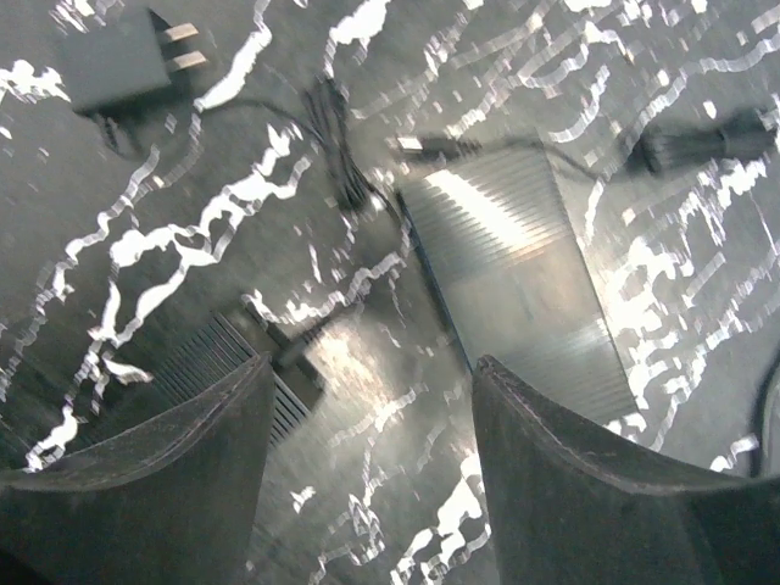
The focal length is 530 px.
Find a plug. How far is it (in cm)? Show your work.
Pixel: (121, 60)
Endpoints: (66, 89), (196, 31)
Span in the image = √((196 − 66)² + (89 − 31)²) = 142 px
Actual span ≈ 6.6 cm
Depth = focal length × actual span ÷ span in the image = 530 × 6.6 ÷ 142 = 24.6 cm
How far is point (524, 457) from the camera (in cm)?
9.5
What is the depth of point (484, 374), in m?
0.130
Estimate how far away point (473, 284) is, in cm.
24.0
